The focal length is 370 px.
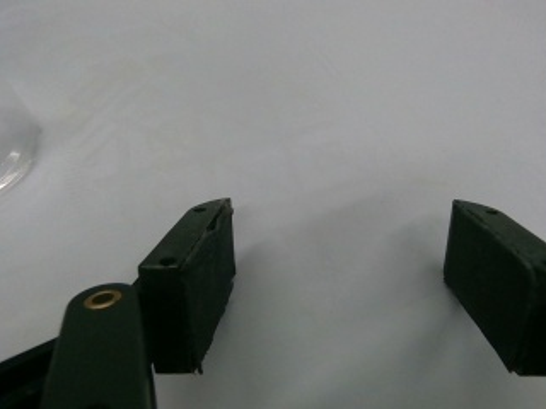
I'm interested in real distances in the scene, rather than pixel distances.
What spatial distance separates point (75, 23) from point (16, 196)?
9.7 cm

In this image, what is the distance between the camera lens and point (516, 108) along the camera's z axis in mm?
142

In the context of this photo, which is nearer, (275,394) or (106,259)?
(275,394)

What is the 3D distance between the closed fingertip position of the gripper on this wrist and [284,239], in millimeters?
22

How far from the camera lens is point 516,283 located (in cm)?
6.5

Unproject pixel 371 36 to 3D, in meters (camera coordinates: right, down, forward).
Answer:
(0.045, -0.078, 0.168)

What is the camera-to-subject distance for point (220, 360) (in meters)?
0.110

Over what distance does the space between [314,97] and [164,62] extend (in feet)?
0.233

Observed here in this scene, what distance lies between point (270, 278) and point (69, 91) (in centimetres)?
12.3

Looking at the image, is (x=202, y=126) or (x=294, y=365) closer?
(x=294, y=365)

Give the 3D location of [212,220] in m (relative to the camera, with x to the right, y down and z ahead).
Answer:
(-0.014, 0.004, 0.089)

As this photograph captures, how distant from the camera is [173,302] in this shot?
6.9cm

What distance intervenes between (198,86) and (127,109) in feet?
0.102

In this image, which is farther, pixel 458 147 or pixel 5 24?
pixel 5 24

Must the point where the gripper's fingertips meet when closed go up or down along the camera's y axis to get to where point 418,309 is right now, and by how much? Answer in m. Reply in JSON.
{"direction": "down", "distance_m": 0.025}

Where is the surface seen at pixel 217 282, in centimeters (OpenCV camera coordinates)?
(-1.3, 1.8, 8.7)

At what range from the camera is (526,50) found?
15.5 centimetres

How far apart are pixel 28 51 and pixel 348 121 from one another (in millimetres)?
153

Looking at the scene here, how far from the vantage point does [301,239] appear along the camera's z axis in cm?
12.6

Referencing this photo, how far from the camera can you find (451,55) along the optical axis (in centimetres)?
15.8

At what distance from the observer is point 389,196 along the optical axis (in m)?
0.131

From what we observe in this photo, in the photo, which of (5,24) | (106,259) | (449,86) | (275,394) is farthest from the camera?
(5,24)

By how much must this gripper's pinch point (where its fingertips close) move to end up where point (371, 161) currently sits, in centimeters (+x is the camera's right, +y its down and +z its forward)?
(1.8, -2.4, 2.6)

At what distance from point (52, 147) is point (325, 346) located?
0.425ft

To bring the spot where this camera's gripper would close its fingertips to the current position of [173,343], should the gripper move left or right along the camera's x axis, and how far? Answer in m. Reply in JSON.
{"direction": "left", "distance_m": 0.038}

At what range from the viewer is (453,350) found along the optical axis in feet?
0.343

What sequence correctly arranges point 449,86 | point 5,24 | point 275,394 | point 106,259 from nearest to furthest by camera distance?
point 275,394 < point 106,259 < point 449,86 < point 5,24
